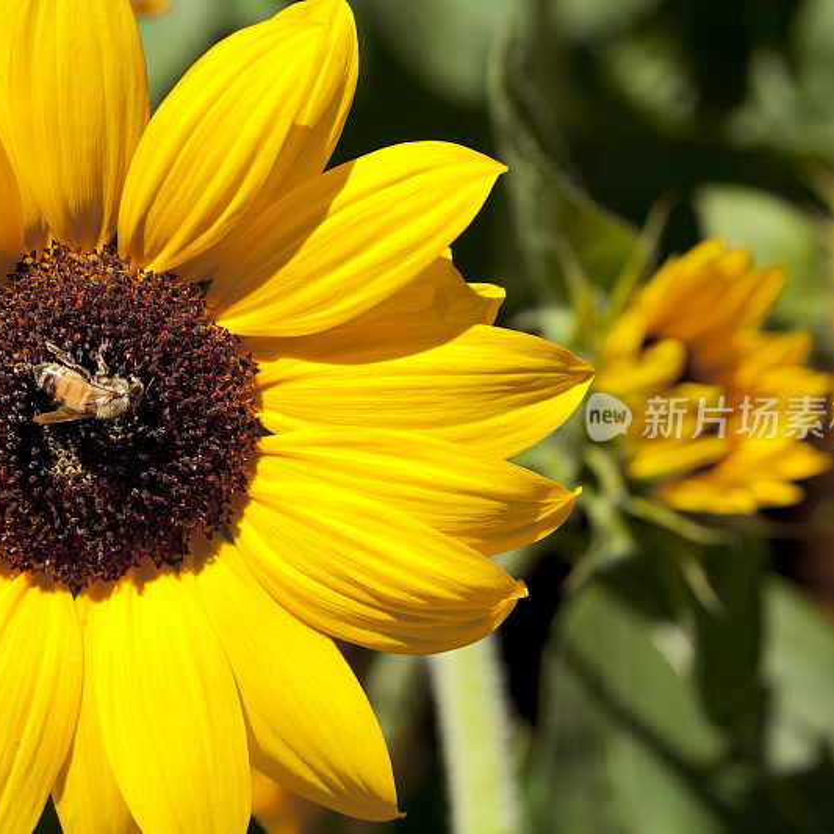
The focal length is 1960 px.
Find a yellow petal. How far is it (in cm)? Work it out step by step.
Pixel: (435, 391)
Edge pixels: (263, 395), (585, 388)
Size in the image = √((585 - 263)² + (395 - 388)²) = 322 px
Physical size ≈ 4.1 cm
Distance from the camera = focal length × physical size / size in the image = 1960 × 4.1 / 322 = 25.0 cm
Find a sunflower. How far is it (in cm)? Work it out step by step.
Pixel: (714, 387)
Edge pixels: (676, 258), (751, 512)
Size in the image = √((751 - 676)² + (512 - 258)²) = 265 px
Physical size ≈ 4.0 cm
Distance from the camera = focal length × physical size / size in the image = 1960 × 4.0 / 265 = 29.6 cm
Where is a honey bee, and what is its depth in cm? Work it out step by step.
Pixel: (83, 388)
Edge pixels: (33, 379), (140, 401)
Size in the image = √((140 - 33)² + (401 - 379)²) = 109 px
Physical size ≈ 1.4 cm
Distance from the camera = focal length × physical size / size in the image = 1960 × 1.4 / 109 = 25.2 cm
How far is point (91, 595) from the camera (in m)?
0.27
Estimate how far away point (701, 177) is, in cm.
40.4
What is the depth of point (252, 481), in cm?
26.5
